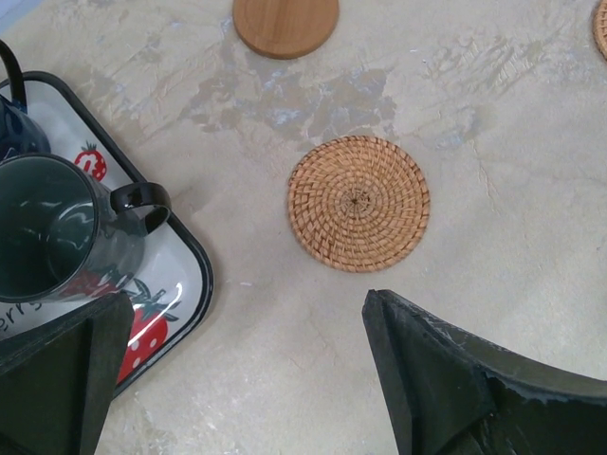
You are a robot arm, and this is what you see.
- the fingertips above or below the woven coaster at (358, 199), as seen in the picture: below
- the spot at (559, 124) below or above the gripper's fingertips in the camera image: above
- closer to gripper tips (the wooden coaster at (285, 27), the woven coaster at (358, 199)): the woven coaster
